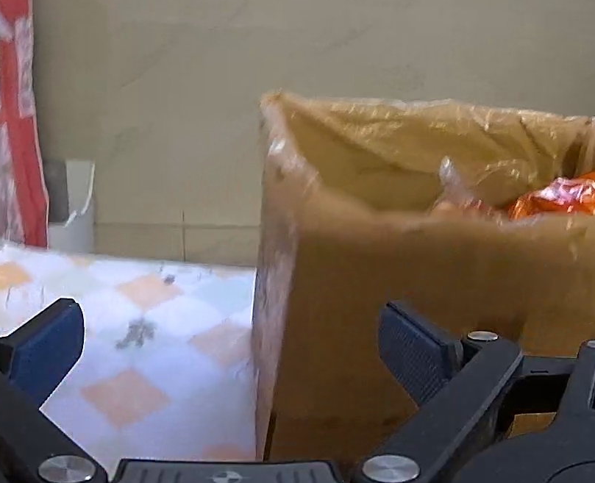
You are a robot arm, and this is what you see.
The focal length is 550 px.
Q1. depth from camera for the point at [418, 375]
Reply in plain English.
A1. Estimated at 121 millimetres.

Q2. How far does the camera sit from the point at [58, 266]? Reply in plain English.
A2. It's 553 millimetres away.

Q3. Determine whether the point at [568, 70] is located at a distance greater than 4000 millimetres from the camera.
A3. No

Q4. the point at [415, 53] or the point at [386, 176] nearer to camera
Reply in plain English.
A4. The point at [386, 176] is in front.

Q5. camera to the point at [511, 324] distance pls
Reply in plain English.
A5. Looks like 276 millimetres.

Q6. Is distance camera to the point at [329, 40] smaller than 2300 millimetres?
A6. Yes

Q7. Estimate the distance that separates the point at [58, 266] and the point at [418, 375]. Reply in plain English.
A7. About 517 millimetres, straight-line.

